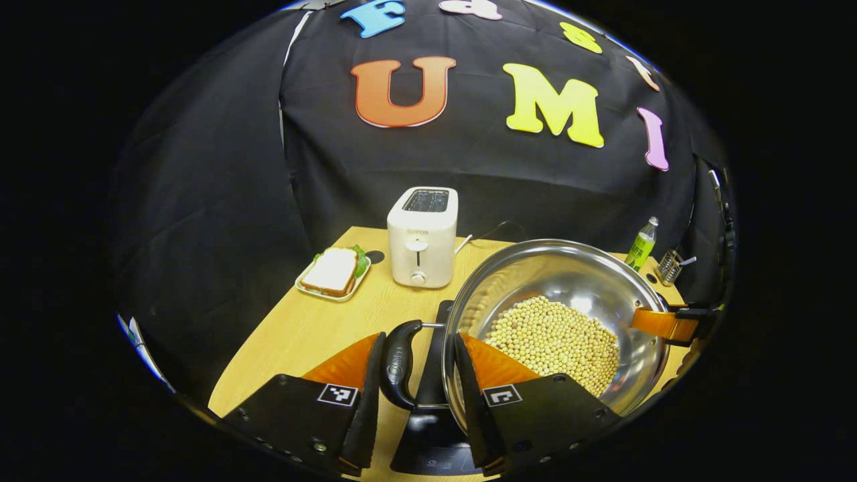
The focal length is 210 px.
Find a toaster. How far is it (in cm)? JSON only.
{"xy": [423, 235], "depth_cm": 34.2}
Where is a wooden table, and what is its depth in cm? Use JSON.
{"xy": [301, 328], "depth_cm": 30.1}
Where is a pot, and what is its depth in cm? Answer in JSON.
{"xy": [569, 294], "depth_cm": 20.7}
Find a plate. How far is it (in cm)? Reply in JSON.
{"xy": [336, 296], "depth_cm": 36.7}
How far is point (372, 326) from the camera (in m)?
0.323
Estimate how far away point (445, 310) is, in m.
0.307
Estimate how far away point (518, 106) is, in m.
0.453
